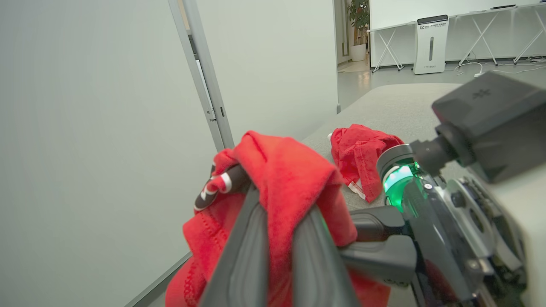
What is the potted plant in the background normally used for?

It is normally used to decorate a room.

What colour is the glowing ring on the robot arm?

The glowing ring is green.

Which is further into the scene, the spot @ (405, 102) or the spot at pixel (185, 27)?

The spot @ (405, 102).

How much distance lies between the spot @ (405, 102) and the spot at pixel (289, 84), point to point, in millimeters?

503 millimeters.

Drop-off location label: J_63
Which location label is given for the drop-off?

The drop-off location label is J_63.

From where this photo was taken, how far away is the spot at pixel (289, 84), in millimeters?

1021 millimeters.

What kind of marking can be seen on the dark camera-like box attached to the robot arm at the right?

It has a small, faint logo on its surface.

